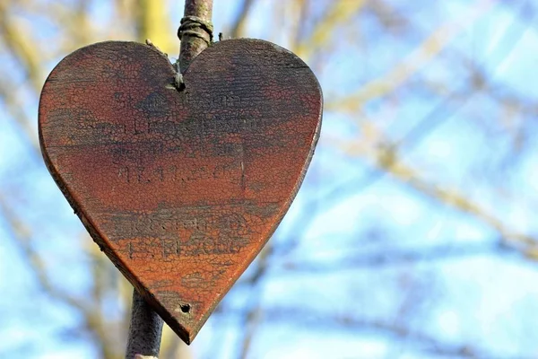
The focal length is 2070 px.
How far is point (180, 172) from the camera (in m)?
1.336
